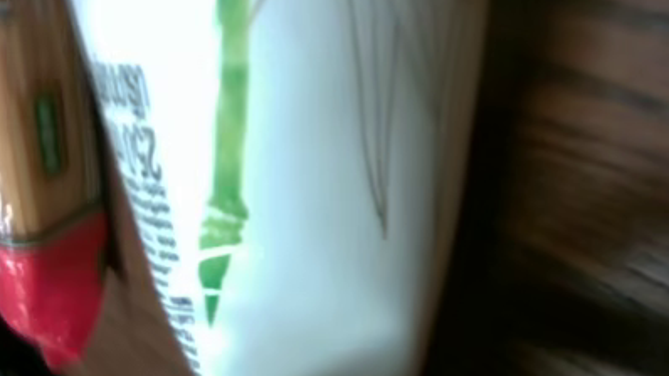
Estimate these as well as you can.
measured depth of the surface at <379, 313> - 2.6 inches.
distant one of the surface at <51, 313>, the surface at <372, 118> - The surface at <51, 313>.
the surface at <78, 336> depth value - 8.7 inches.
sensor-to-surface at <7, 313> distance - 8.0 inches.
the surface at <419, 138> depth value - 2.5 inches.
Distance (the surface at <414, 234>, the surface at <78, 336>) - 8.0 inches.
the surface at <414, 234> camera range - 2.6 inches.
